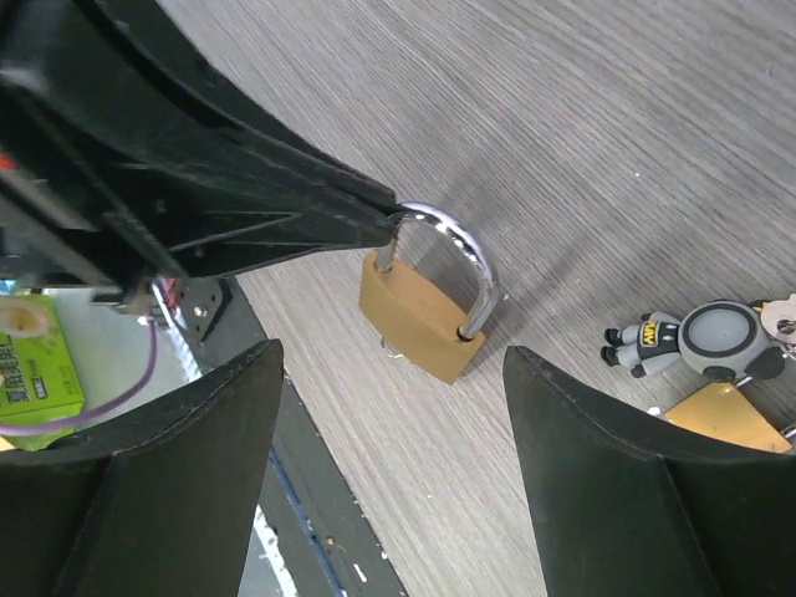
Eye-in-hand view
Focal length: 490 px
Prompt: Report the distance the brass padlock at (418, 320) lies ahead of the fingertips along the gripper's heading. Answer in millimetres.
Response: 50

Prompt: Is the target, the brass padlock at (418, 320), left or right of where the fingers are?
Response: right

